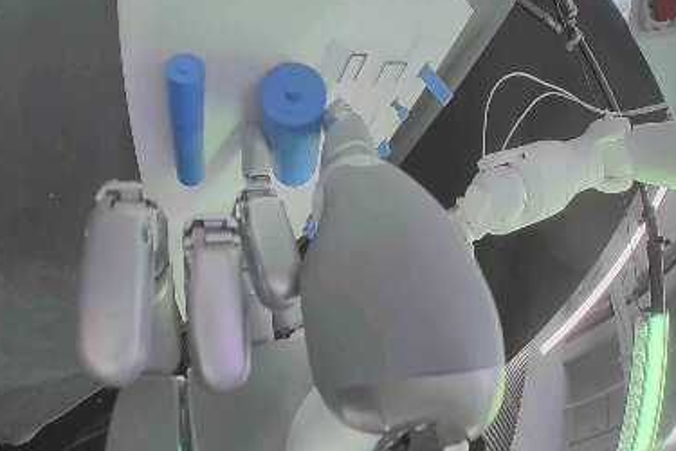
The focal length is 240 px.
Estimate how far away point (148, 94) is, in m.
0.08
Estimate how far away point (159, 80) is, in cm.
7.6
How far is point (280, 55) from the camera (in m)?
0.11
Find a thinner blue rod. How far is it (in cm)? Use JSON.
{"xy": [184, 116], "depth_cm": 7.8}
